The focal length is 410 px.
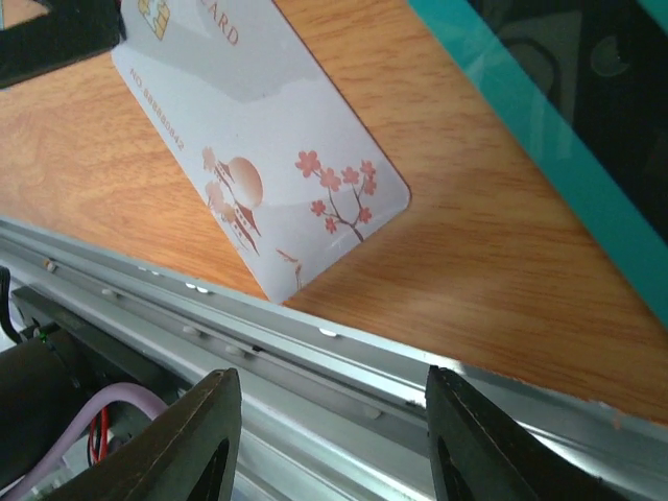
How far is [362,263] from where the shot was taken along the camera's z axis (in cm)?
8.5

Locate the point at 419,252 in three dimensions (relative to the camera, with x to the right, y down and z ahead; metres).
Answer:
(0.016, 0.001, 0.075)

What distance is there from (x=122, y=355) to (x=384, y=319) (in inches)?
6.00

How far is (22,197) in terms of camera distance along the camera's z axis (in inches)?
8.87

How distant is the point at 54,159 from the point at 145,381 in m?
0.10

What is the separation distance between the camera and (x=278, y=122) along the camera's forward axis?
3.36 inches

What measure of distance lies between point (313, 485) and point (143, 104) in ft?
0.41

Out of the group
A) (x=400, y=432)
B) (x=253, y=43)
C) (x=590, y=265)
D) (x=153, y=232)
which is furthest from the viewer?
(x=153, y=232)

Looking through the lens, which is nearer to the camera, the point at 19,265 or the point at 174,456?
the point at 174,456

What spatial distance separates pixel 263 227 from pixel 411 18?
0.06m

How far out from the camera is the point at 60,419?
0.669 feet

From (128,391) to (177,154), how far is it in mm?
117

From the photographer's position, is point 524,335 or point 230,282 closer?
point 524,335

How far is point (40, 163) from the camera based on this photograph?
0.19m

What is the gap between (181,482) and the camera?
0.07 meters

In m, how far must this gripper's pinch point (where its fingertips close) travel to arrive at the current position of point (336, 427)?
0.03

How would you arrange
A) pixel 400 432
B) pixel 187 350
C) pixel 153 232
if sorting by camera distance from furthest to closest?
1. pixel 187 350
2. pixel 153 232
3. pixel 400 432

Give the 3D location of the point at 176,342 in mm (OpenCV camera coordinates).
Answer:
(-66, 41, 175)

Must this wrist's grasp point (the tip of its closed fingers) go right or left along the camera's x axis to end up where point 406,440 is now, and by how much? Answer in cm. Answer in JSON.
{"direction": "right", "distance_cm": 2.0}

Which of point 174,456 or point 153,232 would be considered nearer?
point 174,456

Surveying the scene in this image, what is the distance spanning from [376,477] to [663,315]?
0.08 metres

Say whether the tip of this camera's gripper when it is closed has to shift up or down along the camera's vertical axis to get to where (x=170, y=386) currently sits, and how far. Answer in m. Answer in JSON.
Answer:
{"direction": "down", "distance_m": 0.025}

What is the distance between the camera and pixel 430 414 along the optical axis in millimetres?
93

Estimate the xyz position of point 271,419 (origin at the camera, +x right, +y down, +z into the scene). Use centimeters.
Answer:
(-1.9, 5.4, 12.9)

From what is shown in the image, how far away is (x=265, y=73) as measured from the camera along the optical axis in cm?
8.3

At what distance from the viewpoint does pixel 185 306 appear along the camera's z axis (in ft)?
0.61

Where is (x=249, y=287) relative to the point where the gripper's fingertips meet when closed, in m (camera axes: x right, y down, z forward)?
(-0.023, -0.023, 0.019)
